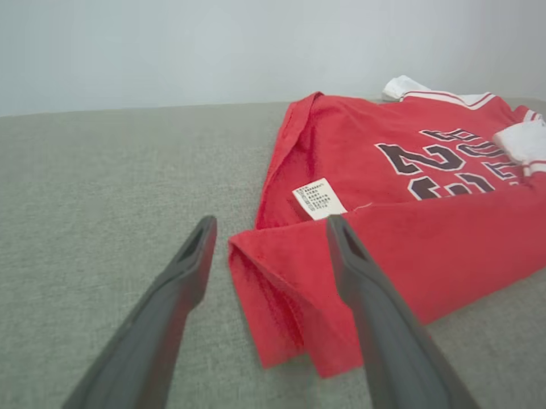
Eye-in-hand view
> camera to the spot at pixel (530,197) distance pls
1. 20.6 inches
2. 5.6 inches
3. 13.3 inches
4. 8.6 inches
4
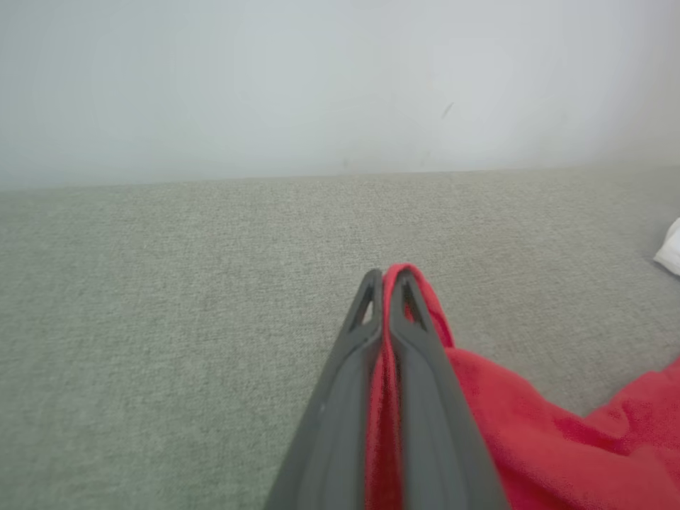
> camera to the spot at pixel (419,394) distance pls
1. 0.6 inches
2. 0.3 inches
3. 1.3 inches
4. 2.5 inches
4
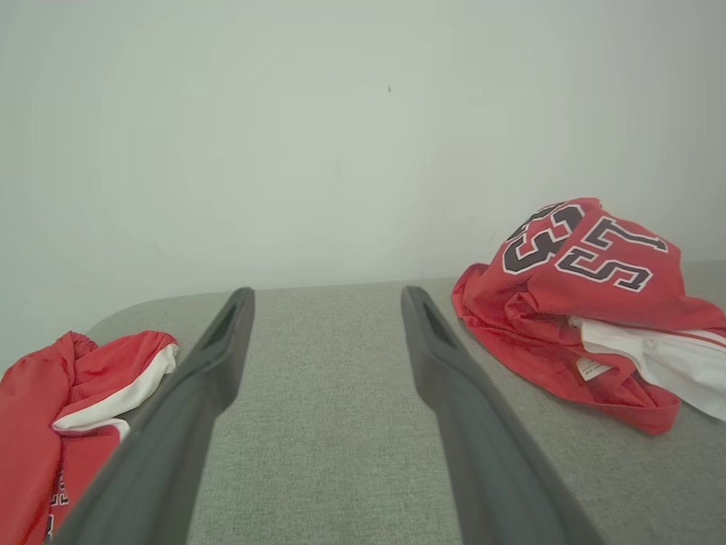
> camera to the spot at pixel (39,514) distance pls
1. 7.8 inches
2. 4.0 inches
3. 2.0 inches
1
